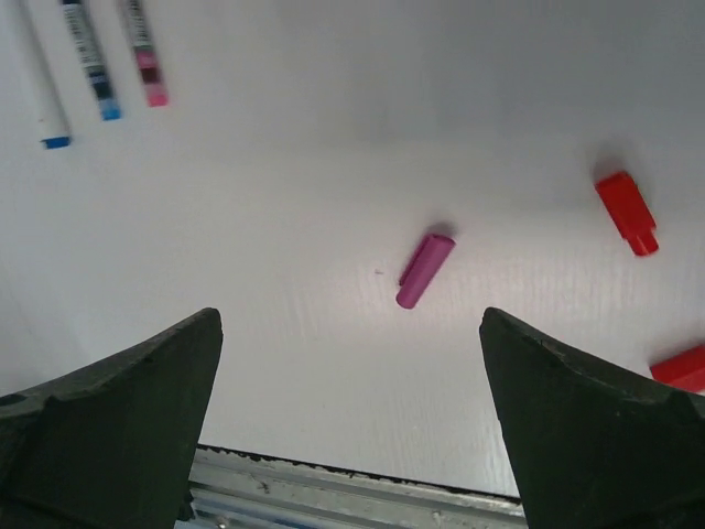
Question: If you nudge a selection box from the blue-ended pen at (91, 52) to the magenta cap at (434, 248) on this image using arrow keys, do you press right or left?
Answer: Right

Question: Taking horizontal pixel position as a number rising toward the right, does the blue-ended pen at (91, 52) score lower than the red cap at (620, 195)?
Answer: Yes

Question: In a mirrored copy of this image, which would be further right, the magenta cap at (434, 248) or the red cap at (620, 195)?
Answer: The magenta cap

